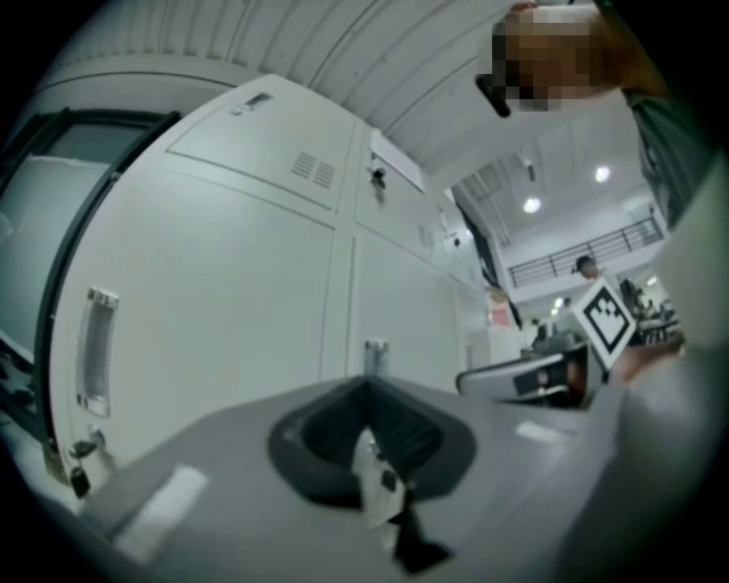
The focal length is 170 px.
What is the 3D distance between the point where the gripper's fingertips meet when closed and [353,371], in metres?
0.089

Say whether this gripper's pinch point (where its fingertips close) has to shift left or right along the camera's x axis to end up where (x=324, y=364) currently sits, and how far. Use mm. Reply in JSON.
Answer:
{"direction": "left", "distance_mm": 52}

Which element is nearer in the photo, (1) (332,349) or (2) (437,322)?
(1) (332,349)

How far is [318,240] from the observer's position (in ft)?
0.680

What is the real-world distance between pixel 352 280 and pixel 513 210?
7131 millimetres

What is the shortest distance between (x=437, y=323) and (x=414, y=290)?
9.0 centimetres

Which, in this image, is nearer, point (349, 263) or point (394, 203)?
point (349, 263)

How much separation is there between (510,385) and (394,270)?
22.1 cm

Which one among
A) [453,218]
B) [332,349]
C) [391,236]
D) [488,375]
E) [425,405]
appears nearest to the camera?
[425,405]

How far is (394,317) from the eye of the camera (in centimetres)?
25.3

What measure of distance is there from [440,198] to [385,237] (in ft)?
1.476

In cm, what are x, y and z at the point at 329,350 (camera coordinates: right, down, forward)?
(-3.9, 6.3, 18.0)

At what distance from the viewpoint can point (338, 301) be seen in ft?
0.666

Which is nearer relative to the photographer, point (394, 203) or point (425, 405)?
point (425, 405)

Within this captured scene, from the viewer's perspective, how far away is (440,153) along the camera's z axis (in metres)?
1.392

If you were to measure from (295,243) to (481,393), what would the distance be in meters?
0.247

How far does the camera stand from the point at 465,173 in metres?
1.262

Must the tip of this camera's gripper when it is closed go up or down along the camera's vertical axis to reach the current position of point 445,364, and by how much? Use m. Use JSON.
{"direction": "down", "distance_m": 0.092}

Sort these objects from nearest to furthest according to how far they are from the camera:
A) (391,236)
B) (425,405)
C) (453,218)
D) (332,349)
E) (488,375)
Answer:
(425,405)
(488,375)
(332,349)
(391,236)
(453,218)

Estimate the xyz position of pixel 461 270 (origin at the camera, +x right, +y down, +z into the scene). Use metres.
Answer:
(0.295, -0.068, 0.486)

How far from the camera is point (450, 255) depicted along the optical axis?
0.458 meters

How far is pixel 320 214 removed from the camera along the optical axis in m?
0.219

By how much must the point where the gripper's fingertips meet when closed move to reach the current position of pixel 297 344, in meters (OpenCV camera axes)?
(-0.076, -0.001, 0.052)

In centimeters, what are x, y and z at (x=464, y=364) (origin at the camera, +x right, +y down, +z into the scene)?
(22.5, 16.7, 34.6)

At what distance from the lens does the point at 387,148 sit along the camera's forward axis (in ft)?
1.372

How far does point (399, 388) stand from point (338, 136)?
0.451m

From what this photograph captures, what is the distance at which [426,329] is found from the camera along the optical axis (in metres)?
0.295
